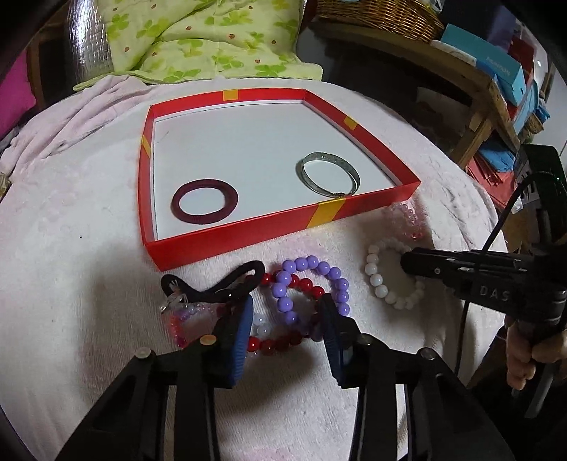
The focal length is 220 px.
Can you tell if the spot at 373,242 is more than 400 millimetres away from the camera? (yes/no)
no

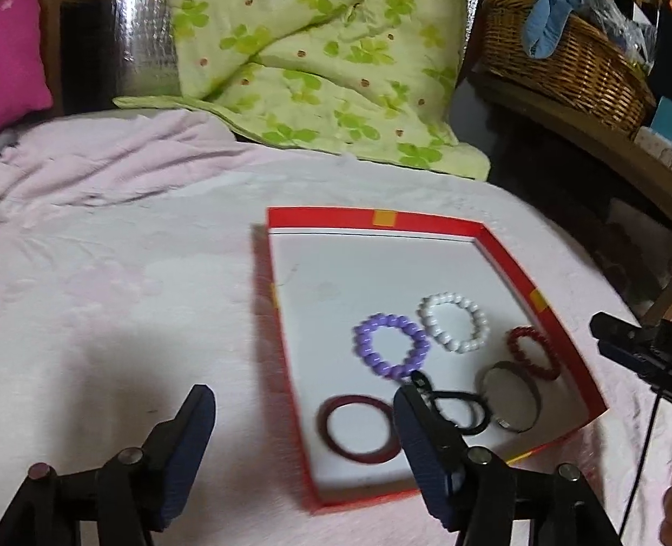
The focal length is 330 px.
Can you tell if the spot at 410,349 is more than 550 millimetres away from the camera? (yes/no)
no

